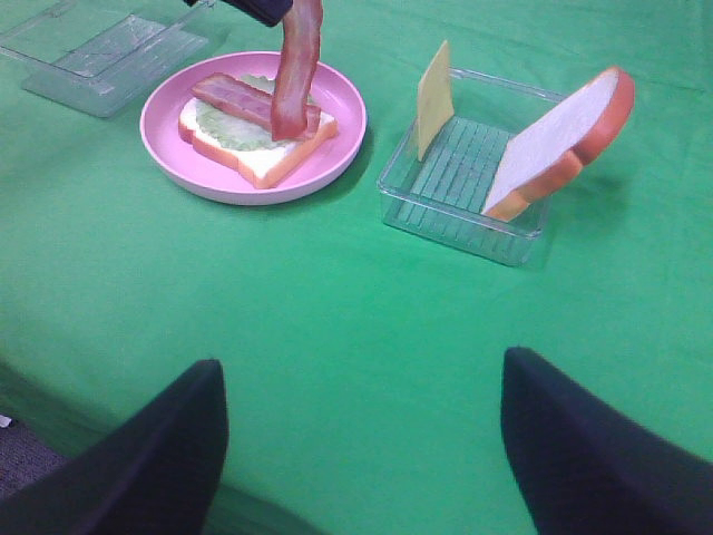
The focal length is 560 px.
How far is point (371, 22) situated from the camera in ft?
2.289

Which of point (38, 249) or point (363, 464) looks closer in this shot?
point (363, 464)

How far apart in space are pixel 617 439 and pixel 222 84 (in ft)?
1.685

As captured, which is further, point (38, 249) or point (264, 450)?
point (38, 249)

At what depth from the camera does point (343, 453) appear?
1.148 feet

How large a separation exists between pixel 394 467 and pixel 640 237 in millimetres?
295

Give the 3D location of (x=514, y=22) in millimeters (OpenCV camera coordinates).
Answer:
(202, -286, 716)

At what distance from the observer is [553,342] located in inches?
16.10

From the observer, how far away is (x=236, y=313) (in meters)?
0.411

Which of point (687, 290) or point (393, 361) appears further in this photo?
point (687, 290)

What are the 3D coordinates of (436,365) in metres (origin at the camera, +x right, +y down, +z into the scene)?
(0.056, 0.083, 0.392)

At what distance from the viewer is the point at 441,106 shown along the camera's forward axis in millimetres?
548

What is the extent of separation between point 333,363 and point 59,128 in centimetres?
36.1

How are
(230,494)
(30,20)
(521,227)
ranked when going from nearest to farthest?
(230,494) < (521,227) < (30,20)

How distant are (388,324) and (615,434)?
0.330 meters

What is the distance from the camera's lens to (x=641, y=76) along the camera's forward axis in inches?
25.57

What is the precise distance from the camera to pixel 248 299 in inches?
16.53

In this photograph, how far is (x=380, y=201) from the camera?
46.1 centimetres

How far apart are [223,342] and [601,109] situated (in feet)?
1.028

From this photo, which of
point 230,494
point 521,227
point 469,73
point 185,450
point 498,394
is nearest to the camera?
point 185,450

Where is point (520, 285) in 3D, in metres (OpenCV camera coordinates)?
(0.130, 0.031, 0.440)

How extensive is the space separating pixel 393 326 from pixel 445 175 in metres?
0.174

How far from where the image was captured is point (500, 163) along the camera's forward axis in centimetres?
53.1
